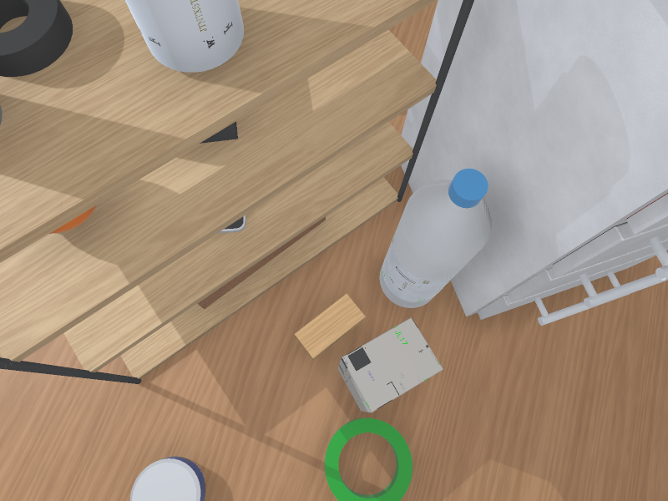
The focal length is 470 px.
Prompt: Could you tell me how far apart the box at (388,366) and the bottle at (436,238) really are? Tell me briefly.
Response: ~147 mm

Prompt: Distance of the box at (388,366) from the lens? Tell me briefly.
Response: Somewhere near 492 mm.

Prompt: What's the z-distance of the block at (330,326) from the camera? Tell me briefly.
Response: 637 mm from the camera.

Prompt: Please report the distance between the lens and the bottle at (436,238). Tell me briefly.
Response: Roughly 443 mm from the viewpoint.

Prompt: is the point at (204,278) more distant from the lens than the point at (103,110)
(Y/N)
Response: Y

